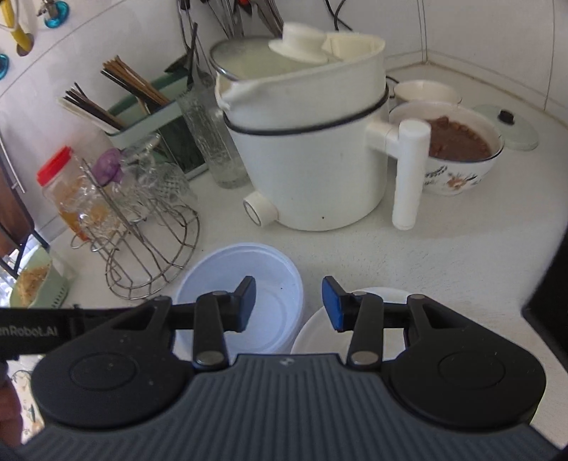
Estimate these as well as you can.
Question: Based on this photo, what's the distance between pixel column 110, row 255 and pixel column 399, row 297?
[a] 1924 mm [b] 401 mm [c] 878 mm
Answer: [b]

Question: how far away is pixel column 110, row 255 from the camera in this shot
[a] 344 mm [b] 75 mm [c] 160 mm [d] 737 mm
Answer: [a]

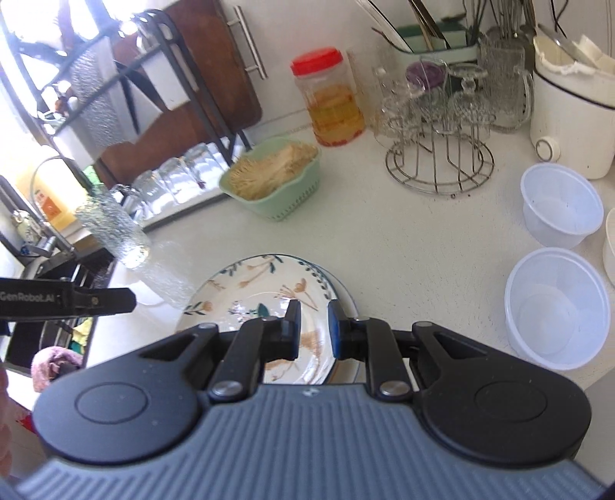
Question: Based on this photo, what's the distance between pixel column 479, row 151 and pixel column 158, row 312?
[a] 544 mm [b] 362 mm
Answer: [a]

Question: how far away is pixel column 325, row 34 from the camera in this shot
[a] 431 mm [b] 272 mm [c] 1076 mm [d] 681 mm
Answer: [a]

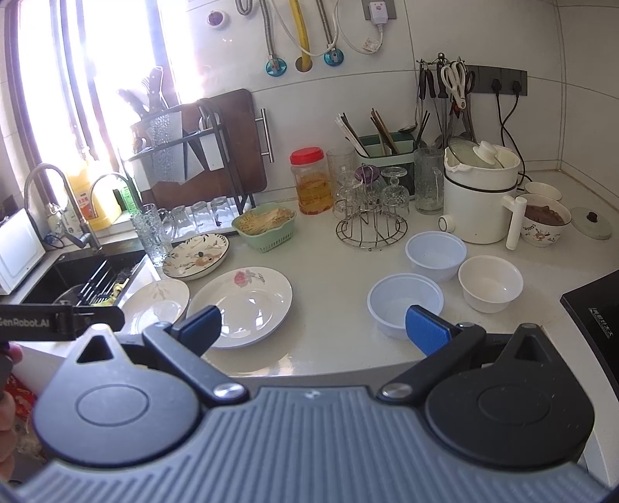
Question: Based on this photo, what's the distance between pixel column 400, row 65 and pixel column 173, row 280?
[a] 514 mm [b] 796 mm [c] 331 mm [d] 214 mm
Answer: [b]

Question: how far away is pixel column 132, row 65 from the camera in this shot
[a] 2391 mm [b] 694 mm [c] 1288 mm
Answer: [b]

